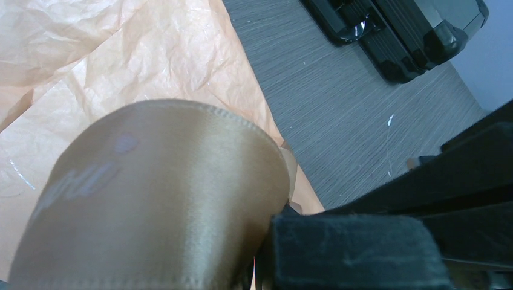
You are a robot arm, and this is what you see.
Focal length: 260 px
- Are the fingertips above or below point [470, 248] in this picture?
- Above.
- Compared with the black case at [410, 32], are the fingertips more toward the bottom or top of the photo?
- Bottom.
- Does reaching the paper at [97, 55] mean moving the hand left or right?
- Left.
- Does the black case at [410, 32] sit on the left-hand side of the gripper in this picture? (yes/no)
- No.
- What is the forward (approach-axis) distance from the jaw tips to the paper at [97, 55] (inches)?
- 2.7 inches.
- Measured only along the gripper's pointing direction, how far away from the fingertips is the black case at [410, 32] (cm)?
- 27.1 centimeters.
